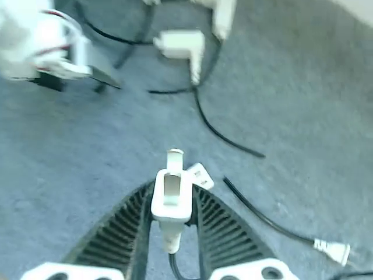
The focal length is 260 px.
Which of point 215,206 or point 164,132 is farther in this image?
point 164,132

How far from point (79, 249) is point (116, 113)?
242 millimetres

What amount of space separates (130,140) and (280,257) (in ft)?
0.71

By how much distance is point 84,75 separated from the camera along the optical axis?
0.25 m

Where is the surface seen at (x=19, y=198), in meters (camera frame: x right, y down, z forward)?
(-0.189, 0.064, 0.289)

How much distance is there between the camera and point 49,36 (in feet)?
0.72

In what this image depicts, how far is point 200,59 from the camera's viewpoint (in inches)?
12.69

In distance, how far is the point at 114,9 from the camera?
1.063 feet

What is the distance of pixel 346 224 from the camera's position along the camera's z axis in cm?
31.0

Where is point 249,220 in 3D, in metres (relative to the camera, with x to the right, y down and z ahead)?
(0.065, 0.092, 0.302)

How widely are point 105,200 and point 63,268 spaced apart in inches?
9.13

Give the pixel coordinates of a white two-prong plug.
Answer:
(170, 193)

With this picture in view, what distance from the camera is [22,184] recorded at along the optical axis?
11.46 inches

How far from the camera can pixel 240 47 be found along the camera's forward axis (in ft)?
1.08

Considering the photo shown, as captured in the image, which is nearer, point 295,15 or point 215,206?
point 215,206

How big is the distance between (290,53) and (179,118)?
16.3 centimetres

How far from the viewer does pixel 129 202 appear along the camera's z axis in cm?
10.7

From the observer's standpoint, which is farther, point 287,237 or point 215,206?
point 287,237

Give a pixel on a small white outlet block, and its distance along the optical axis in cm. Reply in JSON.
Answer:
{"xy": [199, 175], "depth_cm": 28.6}
